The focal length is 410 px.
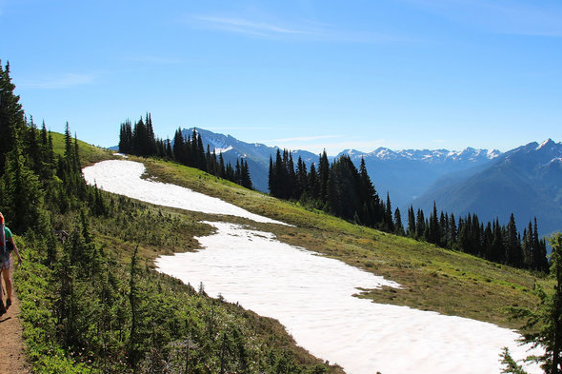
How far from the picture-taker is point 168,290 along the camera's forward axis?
53.7 ft

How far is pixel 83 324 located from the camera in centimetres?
956

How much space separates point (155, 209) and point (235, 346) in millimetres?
39673

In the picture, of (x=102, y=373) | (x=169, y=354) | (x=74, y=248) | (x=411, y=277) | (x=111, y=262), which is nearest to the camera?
(x=102, y=373)

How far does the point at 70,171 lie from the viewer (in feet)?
156

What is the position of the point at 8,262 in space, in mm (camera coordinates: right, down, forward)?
(-6854, 1919, 10501)

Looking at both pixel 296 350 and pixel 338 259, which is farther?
pixel 338 259

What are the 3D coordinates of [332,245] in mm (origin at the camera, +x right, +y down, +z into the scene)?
(6034, 6783, 46617)

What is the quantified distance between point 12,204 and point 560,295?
70.9 feet

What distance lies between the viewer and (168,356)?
970 centimetres

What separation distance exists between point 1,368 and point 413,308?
19928mm

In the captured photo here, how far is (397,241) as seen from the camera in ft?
233

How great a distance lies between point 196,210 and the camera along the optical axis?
5594cm

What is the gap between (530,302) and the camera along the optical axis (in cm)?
3154

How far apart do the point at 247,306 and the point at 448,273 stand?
92.0 feet

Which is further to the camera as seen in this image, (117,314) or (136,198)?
(136,198)

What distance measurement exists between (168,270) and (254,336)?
11.4 m

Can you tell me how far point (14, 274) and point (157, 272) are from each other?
31.9 ft

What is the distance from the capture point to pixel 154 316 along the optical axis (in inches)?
445

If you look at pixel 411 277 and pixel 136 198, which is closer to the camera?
pixel 411 277

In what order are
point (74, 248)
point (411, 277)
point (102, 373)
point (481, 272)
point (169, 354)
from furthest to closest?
point (481, 272) > point (411, 277) > point (74, 248) > point (169, 354) > point (102, 373)

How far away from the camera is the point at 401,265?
4081 centimetres

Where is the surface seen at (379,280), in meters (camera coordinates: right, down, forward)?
(7.53, 7.15, 30.44)
